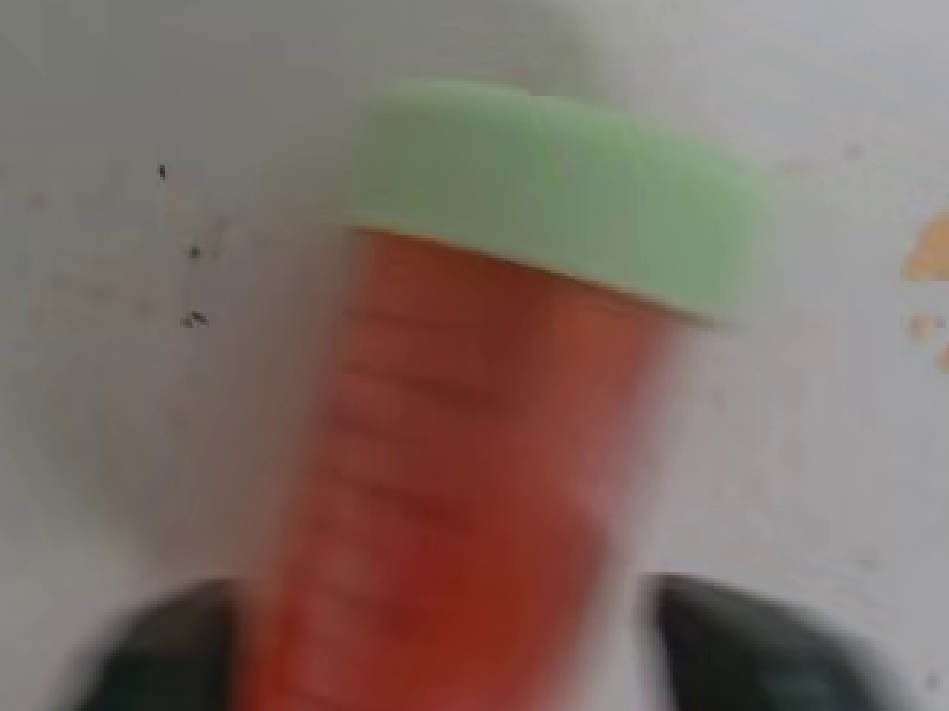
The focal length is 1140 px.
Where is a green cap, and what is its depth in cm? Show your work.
Pixel: (564, 187)
Edge pixels: (540, 266), (583, 106)
Size in the image = sqrt((583 - 540)**2 + (266 - 106)**2) = 166 px
Physical size ~ 1.3 cm
Depth = focal length * physical size / size in the image = 1140 * 1.3 / 166 = 8.9 cm
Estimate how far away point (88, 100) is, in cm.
10.1
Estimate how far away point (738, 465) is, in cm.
11.0
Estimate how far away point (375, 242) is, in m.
0.095
